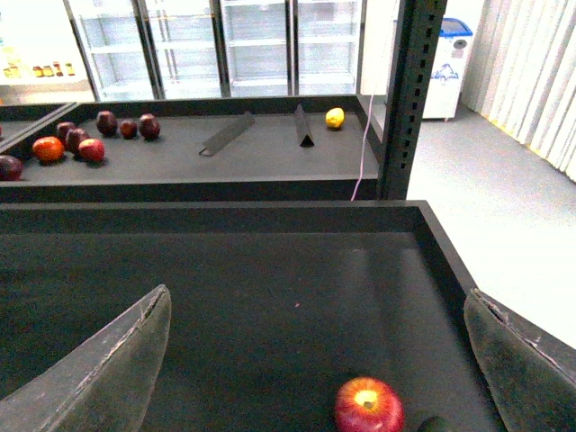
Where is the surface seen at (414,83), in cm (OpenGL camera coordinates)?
(23.1, 25.2, -65.3)

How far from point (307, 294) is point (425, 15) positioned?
20.37 inches

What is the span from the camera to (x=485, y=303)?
0.300 ft

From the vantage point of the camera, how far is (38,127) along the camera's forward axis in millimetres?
1256

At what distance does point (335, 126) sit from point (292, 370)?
1.00m

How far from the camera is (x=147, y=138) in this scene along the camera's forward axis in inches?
51.07

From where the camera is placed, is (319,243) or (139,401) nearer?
(139,401)

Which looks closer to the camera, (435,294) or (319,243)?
(435,294)

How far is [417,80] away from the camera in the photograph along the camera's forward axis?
650 mm

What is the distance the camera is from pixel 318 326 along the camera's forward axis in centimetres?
59.7

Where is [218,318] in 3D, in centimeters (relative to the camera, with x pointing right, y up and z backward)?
(-12.0, -16.7, -61.2)

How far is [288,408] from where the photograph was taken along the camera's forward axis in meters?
0.48

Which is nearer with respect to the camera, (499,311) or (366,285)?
(499,311)

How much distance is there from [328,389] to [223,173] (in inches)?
28.12

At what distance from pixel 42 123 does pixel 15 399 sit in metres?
1.54

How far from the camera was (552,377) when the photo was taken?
7.1cm

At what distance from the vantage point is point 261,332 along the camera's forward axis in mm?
586

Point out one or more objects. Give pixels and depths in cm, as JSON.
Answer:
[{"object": "dark post", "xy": [409, 98], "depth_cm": 66.9}]
